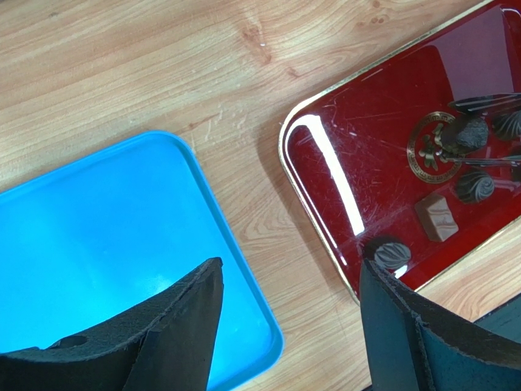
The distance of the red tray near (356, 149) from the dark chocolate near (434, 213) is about 8.0 cm.
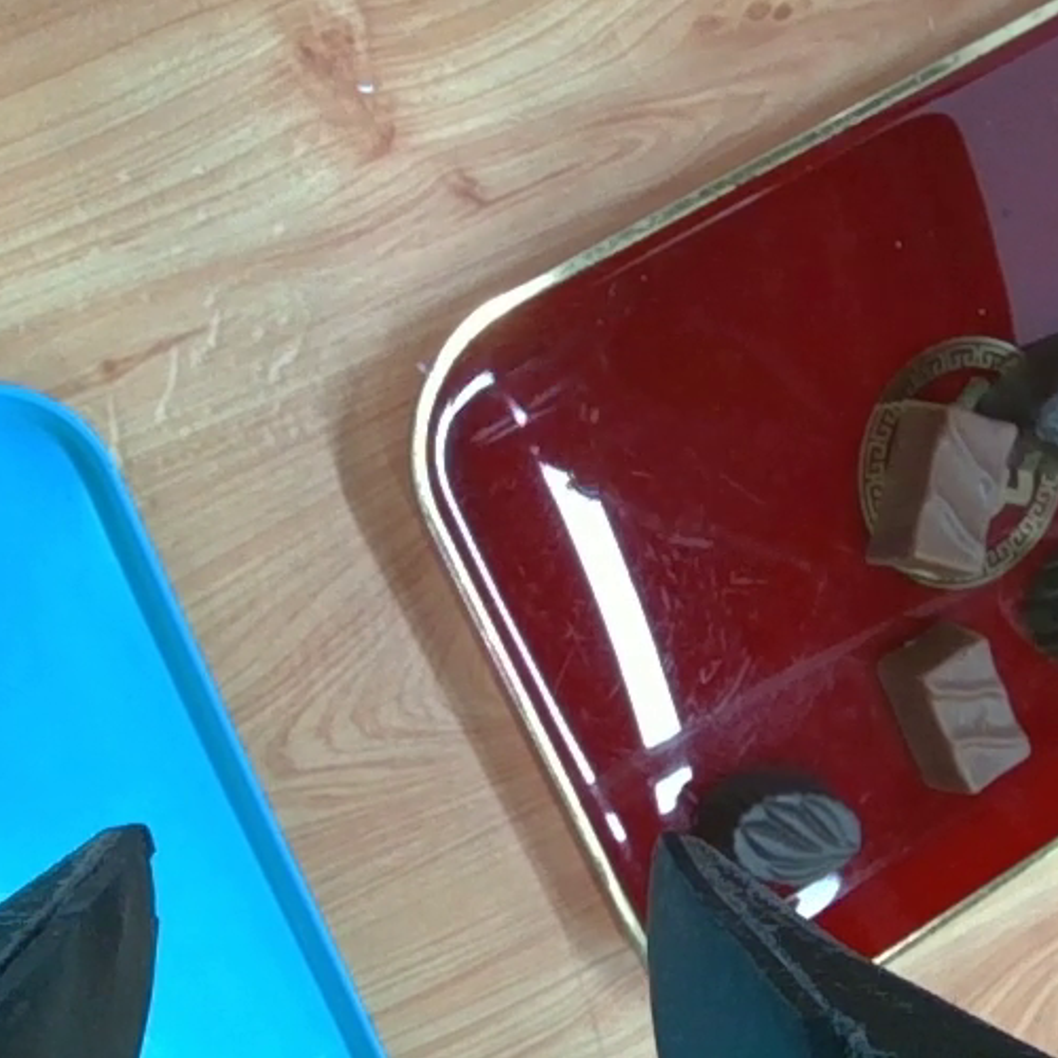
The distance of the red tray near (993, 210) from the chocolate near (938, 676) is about 10.1 cm.
